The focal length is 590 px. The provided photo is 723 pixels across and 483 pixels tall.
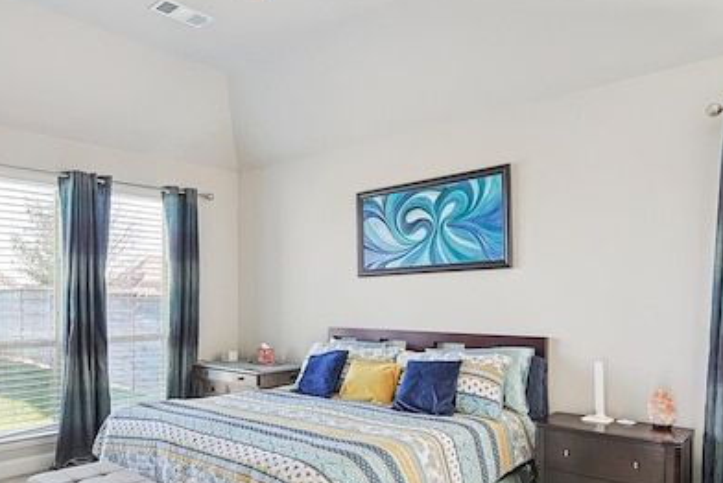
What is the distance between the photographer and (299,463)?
247 cm

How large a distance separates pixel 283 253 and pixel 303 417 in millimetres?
2490

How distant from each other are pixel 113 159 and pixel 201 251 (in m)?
1.21

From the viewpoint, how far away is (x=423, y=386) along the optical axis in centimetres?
365

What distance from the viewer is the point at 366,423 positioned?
324 centimetres

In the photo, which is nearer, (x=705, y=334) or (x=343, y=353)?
(x=705, y=334)

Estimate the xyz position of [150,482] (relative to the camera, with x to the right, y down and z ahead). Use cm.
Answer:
(-106, 121, 278)

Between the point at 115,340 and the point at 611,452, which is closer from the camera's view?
the point at 611,452

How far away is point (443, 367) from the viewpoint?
3.71m

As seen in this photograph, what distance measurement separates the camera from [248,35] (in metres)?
4.27

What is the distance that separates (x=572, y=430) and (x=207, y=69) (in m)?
3.76

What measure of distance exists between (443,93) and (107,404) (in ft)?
11.6

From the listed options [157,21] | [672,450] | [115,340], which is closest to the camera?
[672,450]

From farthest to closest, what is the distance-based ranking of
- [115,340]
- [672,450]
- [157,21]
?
[115,340], [157,21], [672,450]

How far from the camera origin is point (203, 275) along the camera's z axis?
18.5 feet

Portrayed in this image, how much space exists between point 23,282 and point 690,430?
4559 mm

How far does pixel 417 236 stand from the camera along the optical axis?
467 centimetres

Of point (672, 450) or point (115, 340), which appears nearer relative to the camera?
point (672, 450)

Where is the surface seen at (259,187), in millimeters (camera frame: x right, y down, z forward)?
(-1028, -534, 5871)

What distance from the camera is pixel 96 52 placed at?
4174 mm

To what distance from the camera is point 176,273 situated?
5.27 meters

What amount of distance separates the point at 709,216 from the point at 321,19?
2.58m

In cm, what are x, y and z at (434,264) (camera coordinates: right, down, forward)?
(52, 18, 456)
